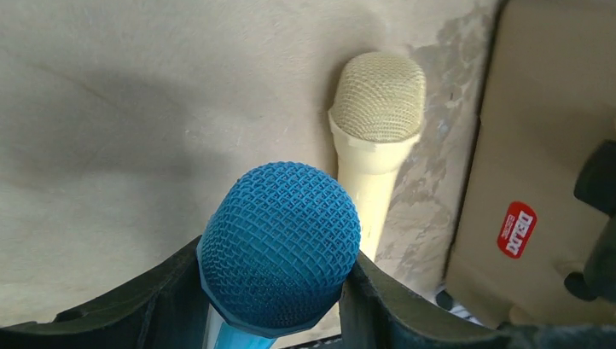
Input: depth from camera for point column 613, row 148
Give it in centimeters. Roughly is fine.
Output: 21 cm or so.
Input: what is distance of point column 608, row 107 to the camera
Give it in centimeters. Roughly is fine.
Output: Depth: 22 cm.
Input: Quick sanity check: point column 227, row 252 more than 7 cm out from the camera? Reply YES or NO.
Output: YES
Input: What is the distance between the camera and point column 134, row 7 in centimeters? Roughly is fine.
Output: It's roughly 13 cm from the lens.
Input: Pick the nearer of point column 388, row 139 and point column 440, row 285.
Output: Point column 388, row 139 is closer to the camera.
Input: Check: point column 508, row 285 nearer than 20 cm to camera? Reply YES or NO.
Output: NO
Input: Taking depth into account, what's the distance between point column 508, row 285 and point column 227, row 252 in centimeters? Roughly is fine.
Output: About 38 cm, straight-line.
